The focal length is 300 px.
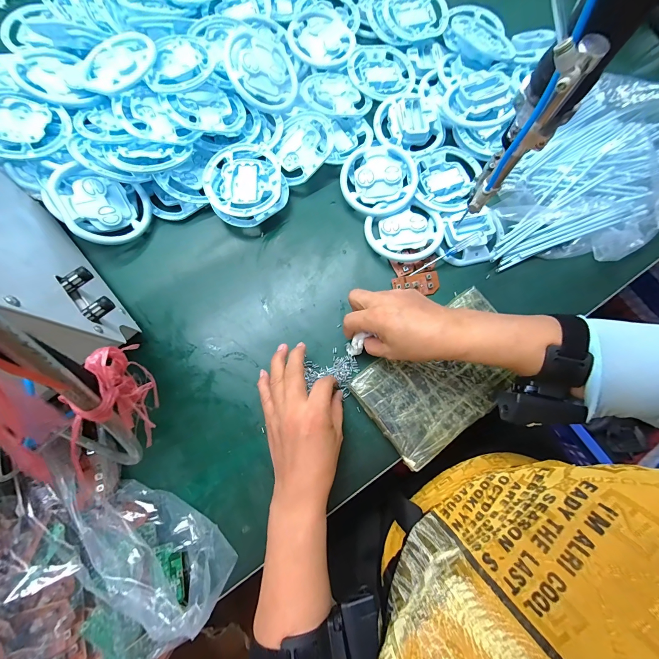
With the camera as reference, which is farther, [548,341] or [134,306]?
[134,306]

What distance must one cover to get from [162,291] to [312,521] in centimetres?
33.5

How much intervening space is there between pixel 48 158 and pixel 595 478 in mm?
627

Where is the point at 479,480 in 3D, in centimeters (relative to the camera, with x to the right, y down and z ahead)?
(14.8, 14.9, 29.9)

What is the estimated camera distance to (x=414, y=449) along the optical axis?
1.099 ft

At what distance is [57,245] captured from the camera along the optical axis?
0.375 metres

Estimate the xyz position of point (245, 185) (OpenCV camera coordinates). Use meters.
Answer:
(-0.114, -0.195, 0.409)

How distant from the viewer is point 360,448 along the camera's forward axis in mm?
359

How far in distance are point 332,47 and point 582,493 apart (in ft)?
2.060

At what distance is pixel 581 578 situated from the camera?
6.55 inches

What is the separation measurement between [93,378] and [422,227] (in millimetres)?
393

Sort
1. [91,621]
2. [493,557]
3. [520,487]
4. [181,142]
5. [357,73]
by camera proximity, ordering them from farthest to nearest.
[357,73] → [181,142] → [91,621] → [520,487] → [493,557]

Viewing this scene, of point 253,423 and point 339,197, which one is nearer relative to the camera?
point 253,423

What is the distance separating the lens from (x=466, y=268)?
41.2 cm

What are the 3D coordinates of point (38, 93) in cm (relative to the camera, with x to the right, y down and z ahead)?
(-37.1, -30.2, 38.5)

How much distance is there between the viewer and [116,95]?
380 mm

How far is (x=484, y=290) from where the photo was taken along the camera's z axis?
40.9 cm

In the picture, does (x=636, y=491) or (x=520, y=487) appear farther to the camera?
(x=520, y=487)

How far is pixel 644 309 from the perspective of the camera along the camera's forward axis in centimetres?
102.5

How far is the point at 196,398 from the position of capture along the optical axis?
37.0cm

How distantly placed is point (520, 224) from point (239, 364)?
418 millimetres

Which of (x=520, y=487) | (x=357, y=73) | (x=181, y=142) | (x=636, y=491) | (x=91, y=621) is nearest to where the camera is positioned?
(x=636, y=491)

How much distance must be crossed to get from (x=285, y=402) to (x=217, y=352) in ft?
0.442
